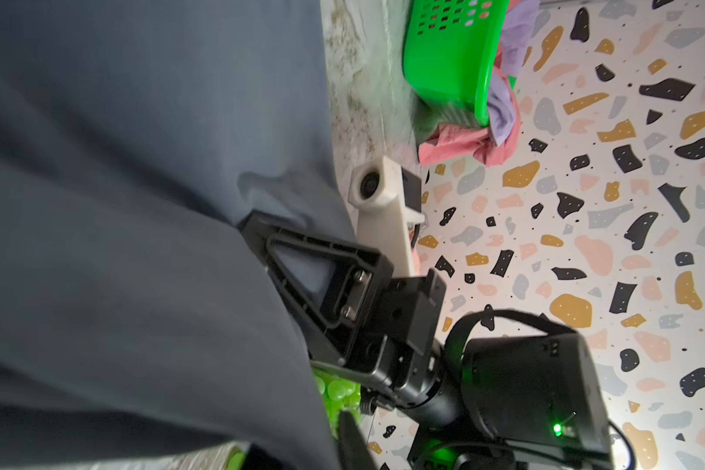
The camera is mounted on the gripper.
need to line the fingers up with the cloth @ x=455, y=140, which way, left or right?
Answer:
right
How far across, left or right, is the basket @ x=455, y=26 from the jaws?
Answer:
right by 140 mm
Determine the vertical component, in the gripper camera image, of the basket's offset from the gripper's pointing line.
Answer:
up by 150 mm
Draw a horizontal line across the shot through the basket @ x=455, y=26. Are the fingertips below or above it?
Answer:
below
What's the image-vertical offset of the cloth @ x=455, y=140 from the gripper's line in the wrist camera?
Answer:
up by 51 mm
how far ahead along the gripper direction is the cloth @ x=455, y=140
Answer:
about 323 mm
